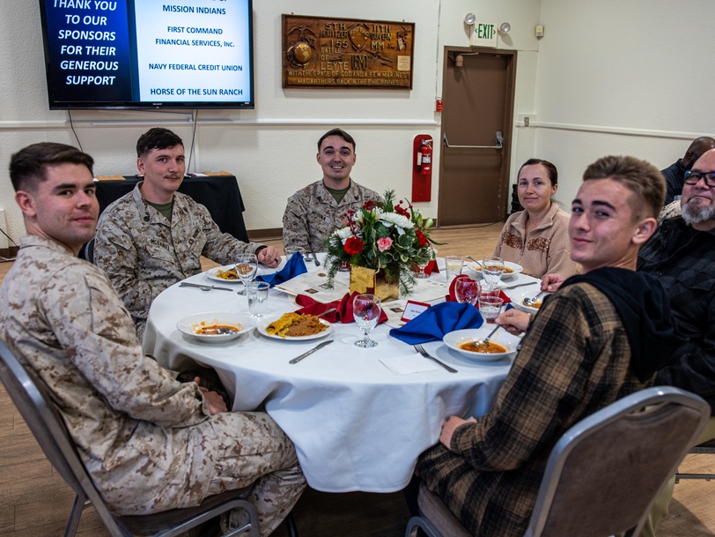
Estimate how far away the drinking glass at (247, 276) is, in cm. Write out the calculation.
Edge pixels: (247, 252), (244, 294)
True span ≈ 14.6 cm
Span in pixels = √((247 - 244)² + (294 - 252)²) = 42 px
Focal length ≈ 620 px
Distance from the camera = focal length × true span / span in pixels = 620 × 14.6 / 42 = 215.5 cm
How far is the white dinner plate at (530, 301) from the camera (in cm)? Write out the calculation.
Edge pixels: (511, 303), (548, 295)
True span ≈ 14.0 cm
Span in pixels = √((548 - 511)² + (303 - 295)²) = 38 px
Distance from the camera = focal length × true span / span in pixels = 620 × 14.0 / 38 = 228.4 cm
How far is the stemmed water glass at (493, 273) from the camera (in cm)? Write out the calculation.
Edge pixels: (493, 257), (493, 289)
True span ≈ 11.6 cm
Span in pixels = 289 - 257 = 32 px
Distance from the camera = focal length × true span / span in pixels = 620 × 11.6 / 32 = 224.8 cm
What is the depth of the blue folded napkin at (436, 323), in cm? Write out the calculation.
Edge pixels: (393, 337), (478, 309)
True span ≈ 27.7 cm
Span in pixels = √((478 - 393)² + (337 - 309)²) = 89 px
Distance from the camera = focal length × true span / span in pixels = 620 × 27.7 / 89 = 193.0 cm
